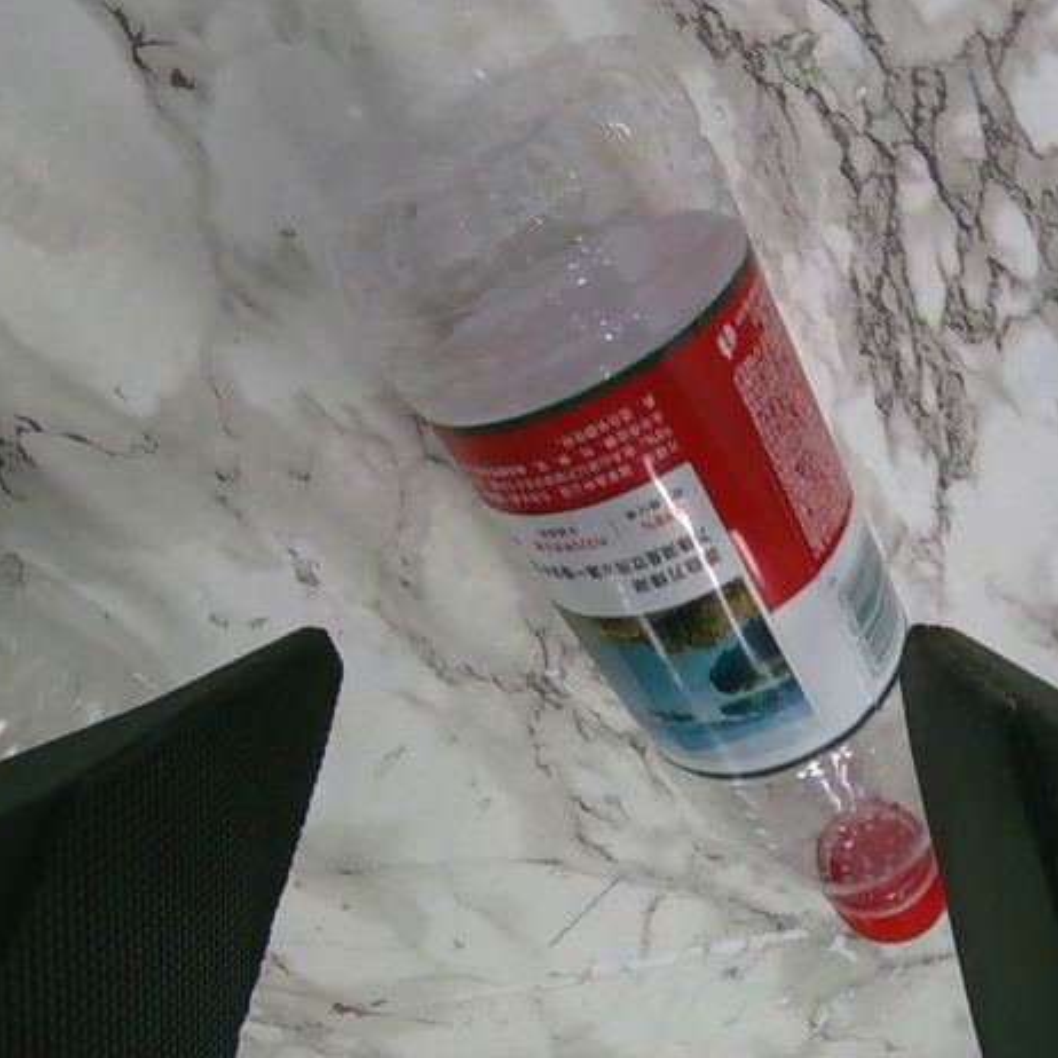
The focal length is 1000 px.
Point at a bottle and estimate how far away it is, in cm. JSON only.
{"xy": [772, 601], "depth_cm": 17.1}
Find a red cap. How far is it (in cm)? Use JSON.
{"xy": [873, 846], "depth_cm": 25.8}
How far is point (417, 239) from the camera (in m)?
0.187
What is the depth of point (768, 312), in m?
0.162
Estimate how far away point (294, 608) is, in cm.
21.4
